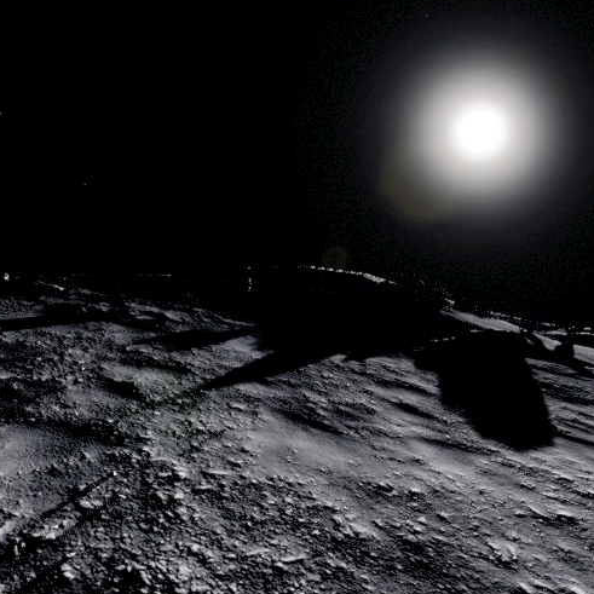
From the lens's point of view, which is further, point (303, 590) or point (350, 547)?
point (350, 547)

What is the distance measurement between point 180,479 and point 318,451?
144cm

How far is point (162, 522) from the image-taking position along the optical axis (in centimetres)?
274

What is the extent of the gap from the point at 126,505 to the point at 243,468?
1.02 meters

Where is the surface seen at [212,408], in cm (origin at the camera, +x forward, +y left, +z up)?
(488, 106, -141)

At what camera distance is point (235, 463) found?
360 centimetres

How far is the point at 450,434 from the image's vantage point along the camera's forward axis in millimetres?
5225

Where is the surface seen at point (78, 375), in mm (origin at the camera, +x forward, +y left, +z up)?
(5149, 2903, -1058)

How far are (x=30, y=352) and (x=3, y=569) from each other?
4159 mm

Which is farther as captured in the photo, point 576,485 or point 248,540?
point 576,485

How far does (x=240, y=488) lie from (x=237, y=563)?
2.62 feet

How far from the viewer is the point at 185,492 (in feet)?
10.1

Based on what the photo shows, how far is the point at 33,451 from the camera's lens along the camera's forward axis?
3366mm

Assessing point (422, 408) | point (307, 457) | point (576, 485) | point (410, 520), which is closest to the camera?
point (410, 520)

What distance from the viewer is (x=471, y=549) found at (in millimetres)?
2833

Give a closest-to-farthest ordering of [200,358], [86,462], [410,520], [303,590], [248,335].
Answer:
[303,590] → [410,520] → [86,462] → [200,358] → [248,335]

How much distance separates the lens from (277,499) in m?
3.16

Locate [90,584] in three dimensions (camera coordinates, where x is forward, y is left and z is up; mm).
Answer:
(2174, 1151, -1609)

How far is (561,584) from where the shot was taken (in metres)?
2.60

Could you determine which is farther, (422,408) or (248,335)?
(248,335)

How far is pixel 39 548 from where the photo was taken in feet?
7.78

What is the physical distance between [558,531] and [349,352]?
5794 mm

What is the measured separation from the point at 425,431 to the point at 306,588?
11.0 feet
